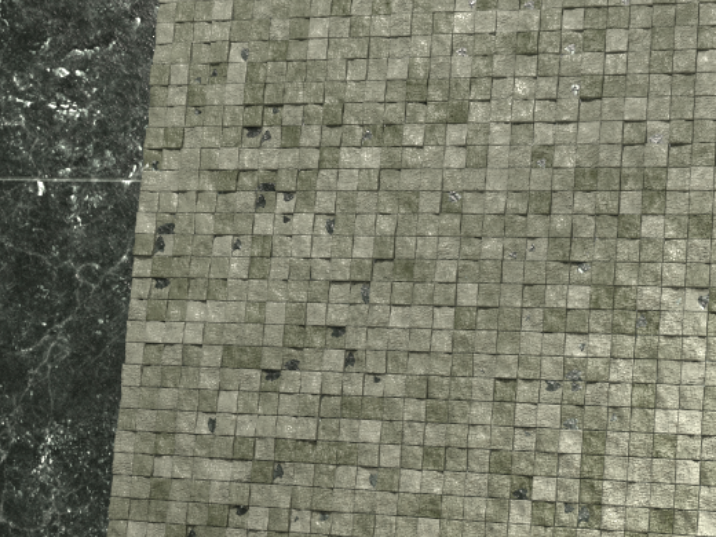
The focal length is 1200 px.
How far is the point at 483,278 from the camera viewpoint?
1.05 m

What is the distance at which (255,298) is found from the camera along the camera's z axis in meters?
1.16

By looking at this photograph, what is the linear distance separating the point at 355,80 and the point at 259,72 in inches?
3.9

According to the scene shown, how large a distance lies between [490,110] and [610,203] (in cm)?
14

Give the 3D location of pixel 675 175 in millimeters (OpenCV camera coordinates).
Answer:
(261, -80, 990)

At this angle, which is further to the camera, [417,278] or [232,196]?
[232,196]

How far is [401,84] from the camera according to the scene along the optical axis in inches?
44.2

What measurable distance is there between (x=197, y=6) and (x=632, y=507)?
64cm

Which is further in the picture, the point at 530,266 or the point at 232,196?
the point at 232,196

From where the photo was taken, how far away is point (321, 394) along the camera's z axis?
1.11 meters

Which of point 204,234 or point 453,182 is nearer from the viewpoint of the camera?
point 453,182

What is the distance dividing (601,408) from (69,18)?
2.19 ft

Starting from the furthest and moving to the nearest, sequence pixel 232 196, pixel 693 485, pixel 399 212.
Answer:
pixel 232 196
pixel 399 212
pixel 693 485

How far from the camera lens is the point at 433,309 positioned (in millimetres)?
1072

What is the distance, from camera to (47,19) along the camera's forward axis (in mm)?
1318

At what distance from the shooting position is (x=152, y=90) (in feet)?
4.08

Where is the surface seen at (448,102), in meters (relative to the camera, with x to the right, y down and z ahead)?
(0.08, -0.15, 1.10)

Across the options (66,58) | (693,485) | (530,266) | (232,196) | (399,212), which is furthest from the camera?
(66,58)

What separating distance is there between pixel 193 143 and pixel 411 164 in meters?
0.23

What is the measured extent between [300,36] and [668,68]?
35 cm

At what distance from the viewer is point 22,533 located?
1231 mm

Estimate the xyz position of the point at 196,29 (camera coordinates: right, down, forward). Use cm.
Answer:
(-15, -22, 123)

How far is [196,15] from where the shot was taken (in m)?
1.24
